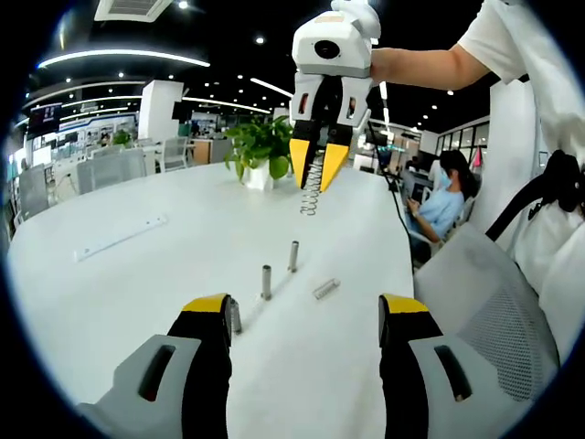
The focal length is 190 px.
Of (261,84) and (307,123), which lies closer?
(307,123)

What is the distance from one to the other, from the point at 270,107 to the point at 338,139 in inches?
268.47

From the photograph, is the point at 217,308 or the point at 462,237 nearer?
the point at 217,308

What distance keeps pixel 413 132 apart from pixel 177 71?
7.226 meters

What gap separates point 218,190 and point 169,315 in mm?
553

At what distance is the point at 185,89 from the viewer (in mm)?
4282

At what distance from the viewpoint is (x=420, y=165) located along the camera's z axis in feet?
9.846

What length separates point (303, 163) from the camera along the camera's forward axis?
0.181m

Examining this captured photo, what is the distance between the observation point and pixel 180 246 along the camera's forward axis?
0.337 metres

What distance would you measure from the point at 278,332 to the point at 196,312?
16.9 centimetres

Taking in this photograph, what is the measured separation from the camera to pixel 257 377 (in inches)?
5.86

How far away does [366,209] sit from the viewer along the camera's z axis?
70.3cm

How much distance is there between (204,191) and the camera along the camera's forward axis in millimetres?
654

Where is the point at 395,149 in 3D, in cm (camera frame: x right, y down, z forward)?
(250.7, -171.6, 448.4)

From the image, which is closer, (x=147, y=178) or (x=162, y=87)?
(x=147, y=178)

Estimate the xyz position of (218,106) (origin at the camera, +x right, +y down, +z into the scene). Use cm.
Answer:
(-280.4, -371.6, 550.4)

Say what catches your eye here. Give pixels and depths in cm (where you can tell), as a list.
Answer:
- grey mesh chair (494,320)
- seated person (440,207): 92.0 cm
- held spring (311,193)

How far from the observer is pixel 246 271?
12.38 inches
